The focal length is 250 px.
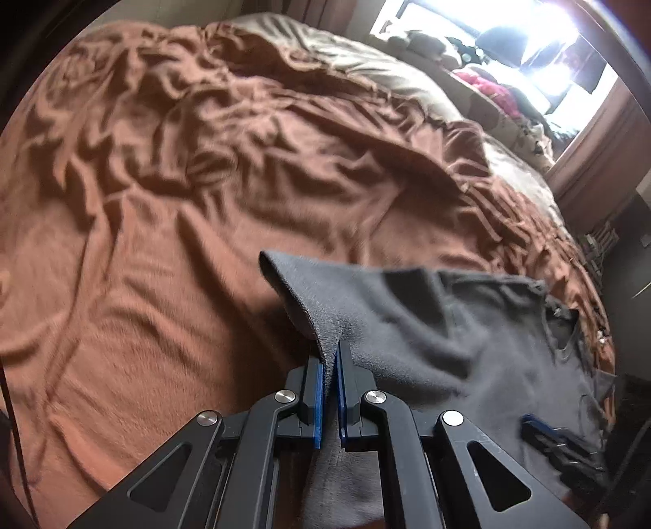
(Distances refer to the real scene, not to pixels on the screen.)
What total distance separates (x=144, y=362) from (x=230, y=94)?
0.307m

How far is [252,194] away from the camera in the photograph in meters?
0.215

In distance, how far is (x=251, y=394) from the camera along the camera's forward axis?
0.139 meters

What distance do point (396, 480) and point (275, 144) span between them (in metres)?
0.283

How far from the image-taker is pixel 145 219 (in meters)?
0.169

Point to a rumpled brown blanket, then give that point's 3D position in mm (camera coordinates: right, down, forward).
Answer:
(183, 203), at (-131, -72, 195)

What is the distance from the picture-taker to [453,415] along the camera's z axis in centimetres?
6.2

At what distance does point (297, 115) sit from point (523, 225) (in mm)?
407

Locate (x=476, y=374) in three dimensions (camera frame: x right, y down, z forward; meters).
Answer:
(0.139, 0.087, 0.193)

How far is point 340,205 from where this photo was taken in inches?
9.43

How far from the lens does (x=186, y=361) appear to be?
0.441 ft

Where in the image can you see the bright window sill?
(557, 80)

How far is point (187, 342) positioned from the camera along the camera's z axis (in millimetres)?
141

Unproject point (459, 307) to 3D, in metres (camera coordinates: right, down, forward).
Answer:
(0.137, 0.026, 0.234)

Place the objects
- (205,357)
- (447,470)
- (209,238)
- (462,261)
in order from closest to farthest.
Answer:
(447,470)
(205,357)
(209,238)
(462,261)

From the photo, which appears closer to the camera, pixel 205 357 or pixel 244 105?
pixel 205 357

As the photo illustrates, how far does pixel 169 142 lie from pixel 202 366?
9.10 inches

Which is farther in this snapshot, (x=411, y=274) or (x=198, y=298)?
(x=411, y=274)

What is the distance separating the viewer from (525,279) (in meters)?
0.278
